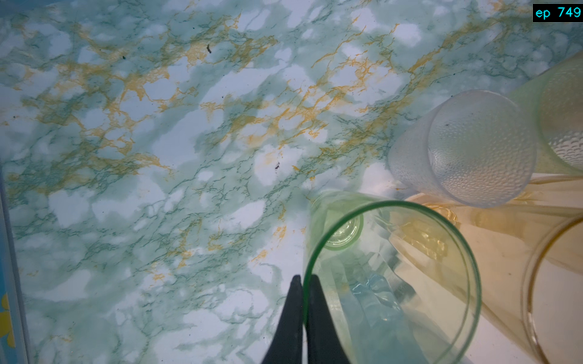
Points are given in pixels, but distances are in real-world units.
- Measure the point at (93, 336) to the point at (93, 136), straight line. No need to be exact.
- 8 in
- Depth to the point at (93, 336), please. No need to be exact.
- 9 in
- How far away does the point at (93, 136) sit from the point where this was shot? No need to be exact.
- 9 in
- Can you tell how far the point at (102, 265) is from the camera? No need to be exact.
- 9 in
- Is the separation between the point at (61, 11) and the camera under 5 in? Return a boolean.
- false
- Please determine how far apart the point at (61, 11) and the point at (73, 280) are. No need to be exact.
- 12 in
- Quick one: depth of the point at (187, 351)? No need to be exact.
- 9 in
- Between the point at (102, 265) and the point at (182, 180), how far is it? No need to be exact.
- 5 in
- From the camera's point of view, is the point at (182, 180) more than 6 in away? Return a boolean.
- true
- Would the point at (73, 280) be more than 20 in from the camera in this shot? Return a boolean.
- false
